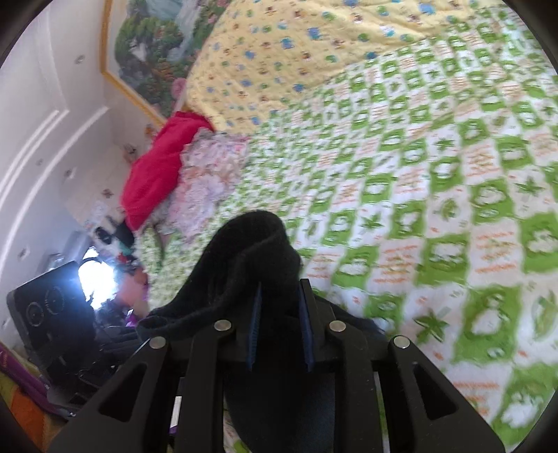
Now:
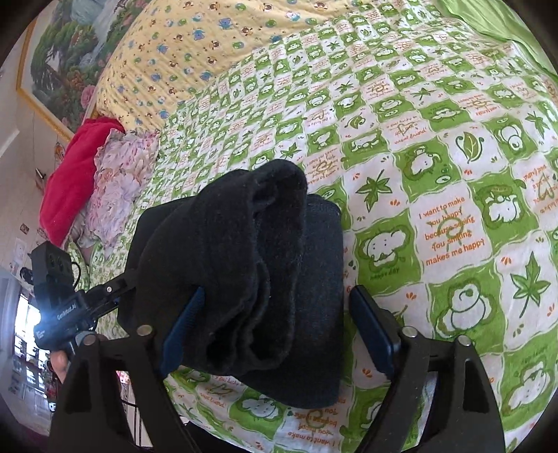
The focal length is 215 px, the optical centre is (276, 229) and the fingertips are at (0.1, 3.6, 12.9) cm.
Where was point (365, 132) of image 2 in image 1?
[453, 234]
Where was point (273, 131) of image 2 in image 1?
[360, 186]
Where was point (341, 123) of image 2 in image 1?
[432, 204]
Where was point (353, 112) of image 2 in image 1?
[448, 190]
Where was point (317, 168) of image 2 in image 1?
[391, 263]
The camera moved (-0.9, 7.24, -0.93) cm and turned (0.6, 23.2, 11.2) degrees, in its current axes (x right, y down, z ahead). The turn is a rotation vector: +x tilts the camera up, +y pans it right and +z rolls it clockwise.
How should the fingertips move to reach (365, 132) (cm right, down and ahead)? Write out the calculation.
Match in image 1: (453, 234)
Lens distortion: too large to triangulate
Depth by eye: about 16.7 cm
Right of the camera: about 8.0 cm
Down from the camera: about -8.7 cm
From the fingertips = (right, down, depth) - fingertips = (8.0, -8.7, 16.7) - (0.1, 3.6, 12.9) = (7.9, -12.3, 3.8) cm
Between the fingers? no
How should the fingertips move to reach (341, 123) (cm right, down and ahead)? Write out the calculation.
Match in image 1: (432, 204)
Lens distortion: too large to triangulate
Depth by eye: about 19.8 cm
Right of the camera: about 6.8 cm
Down from the camera: about -11.1 cm
From the fingertips = (right, down, depth) - fingertips = (6.8, -11.1, 19.8) - (0.1, 3.6, 12.9) = (6.7, -14.7, 6.9) cm
Between the fingers? no
